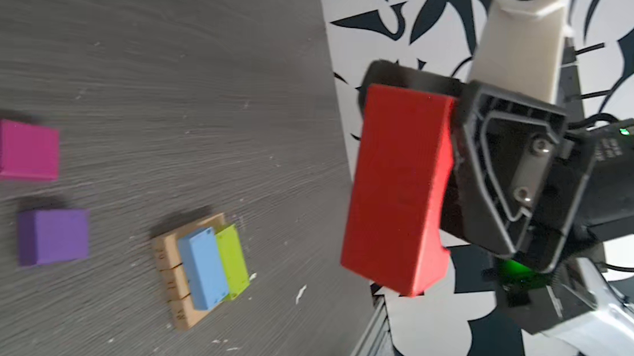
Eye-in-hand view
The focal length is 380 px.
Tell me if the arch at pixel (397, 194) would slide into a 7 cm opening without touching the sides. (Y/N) Y
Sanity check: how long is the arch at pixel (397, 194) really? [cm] approx. 5.9 cm
